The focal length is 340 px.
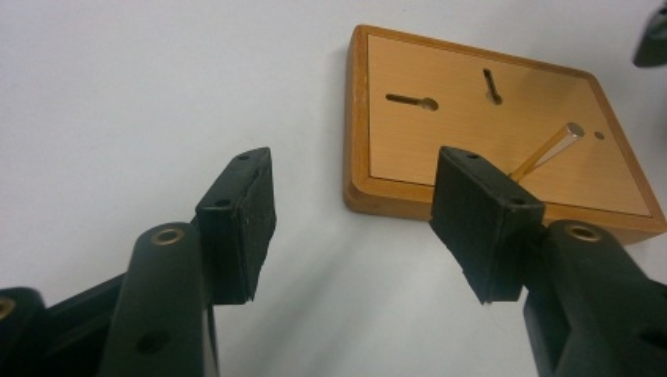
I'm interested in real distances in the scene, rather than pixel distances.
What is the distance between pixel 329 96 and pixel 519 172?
11.3cm

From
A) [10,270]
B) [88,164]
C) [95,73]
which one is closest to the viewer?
[10,270]

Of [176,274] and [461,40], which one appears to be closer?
[176,274]

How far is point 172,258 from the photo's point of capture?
67 millimetres

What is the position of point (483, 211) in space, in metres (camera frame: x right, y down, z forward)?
(0.036, 0.005, 0.082)

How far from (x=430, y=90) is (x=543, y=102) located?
78 mm

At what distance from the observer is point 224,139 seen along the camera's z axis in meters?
0.176

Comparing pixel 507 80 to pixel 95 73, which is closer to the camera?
pixel 95 73

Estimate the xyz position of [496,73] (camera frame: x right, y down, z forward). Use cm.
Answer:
(10.4, -7.4, 21.8)

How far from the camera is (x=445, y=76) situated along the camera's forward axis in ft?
0.674

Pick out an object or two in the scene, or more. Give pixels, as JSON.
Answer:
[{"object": "pin", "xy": [549, 148]}]

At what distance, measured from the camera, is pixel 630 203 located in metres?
0.182

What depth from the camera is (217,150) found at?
17.2cm

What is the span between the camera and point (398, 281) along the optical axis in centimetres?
15.6

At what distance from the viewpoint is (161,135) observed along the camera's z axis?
0.169m

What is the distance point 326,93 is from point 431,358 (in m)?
0.151

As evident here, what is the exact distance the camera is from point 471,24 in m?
0.277

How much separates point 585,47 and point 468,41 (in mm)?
123
